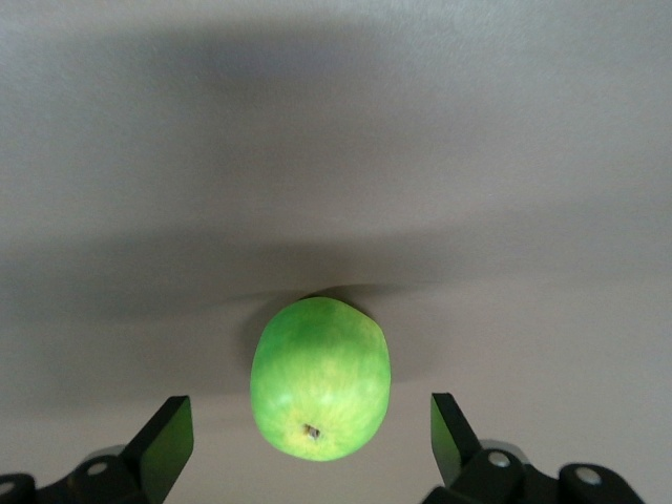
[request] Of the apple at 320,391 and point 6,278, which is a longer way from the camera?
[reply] Of the apple at 320,391 and point 6,278, the more distant from the viewpoint is point 6,278.
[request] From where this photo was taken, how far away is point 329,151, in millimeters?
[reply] The estimated depth of point 329,151 from the camera is 200 mm.
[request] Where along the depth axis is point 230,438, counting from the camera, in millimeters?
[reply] From the viewpoint of this photo, point 230,438 is 300 mm away.
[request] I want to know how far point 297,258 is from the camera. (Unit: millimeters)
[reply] Point 297,258 sits 229 mm from the camera.
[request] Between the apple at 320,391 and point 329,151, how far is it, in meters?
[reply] The 3D distance between point 329,151 and the apple at 320,391 comes to 0.116 m.
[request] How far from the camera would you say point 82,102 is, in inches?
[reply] Measured from the camera, point 82,102 is 7.4 in away.
